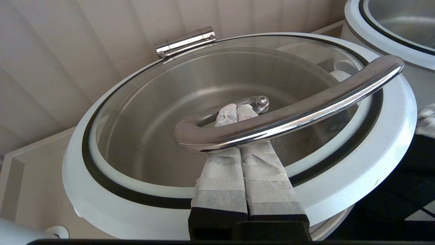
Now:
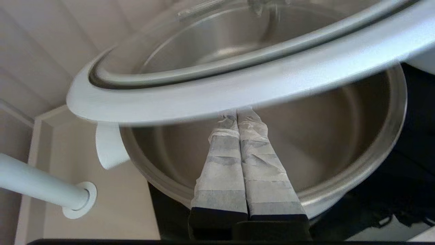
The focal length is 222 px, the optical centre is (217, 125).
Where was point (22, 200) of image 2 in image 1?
out of view
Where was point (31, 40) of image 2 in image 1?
[7, 79]
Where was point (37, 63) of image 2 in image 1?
[11, 100]
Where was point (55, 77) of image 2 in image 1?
[30, 114]
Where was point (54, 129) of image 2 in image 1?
[25, 167]
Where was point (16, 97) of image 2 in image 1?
out of view
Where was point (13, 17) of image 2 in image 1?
out of view
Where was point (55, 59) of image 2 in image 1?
[31, 97]
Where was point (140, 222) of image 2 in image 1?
out of view
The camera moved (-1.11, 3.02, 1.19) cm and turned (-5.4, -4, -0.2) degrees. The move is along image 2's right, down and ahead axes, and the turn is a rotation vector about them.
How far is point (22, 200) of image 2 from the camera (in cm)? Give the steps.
In image 1: out of view, so can't triangulate
Estimated depth ≈ 33.1 cm
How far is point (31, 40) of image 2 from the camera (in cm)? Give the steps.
In image 1: (7, 79)
Lens distortion: small
With the camera's turn undone = (7, 79) rotated by (5.4, 4, 0.2) degrees = (30, 60)
Parallax in y = 60 - 40 = 20 px
Pixels from centre = 60 - 125 = -65 px
Depth = (focal length * move down - pixels from centre * move ahead) / parallax = (222 * 3.02 - (-65) * 1.19) / 20 = (670.44 - (-77.35)) / 20 = 747.79 / 20 = 37.4 cm
